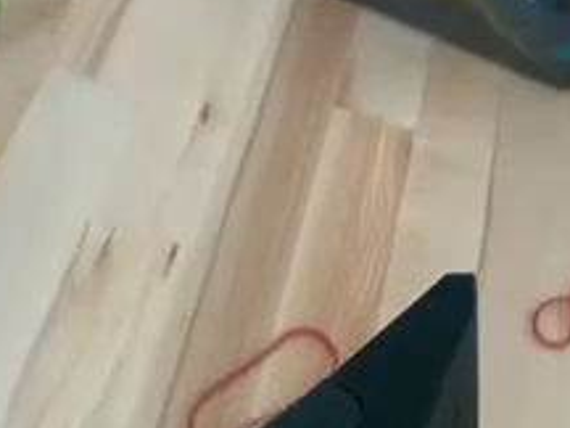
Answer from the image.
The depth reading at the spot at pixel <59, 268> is 38.3 cm.
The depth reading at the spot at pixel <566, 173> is 45.1 cm.
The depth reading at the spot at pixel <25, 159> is 40.4 cm.
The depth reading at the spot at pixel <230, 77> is 44.4 cm.
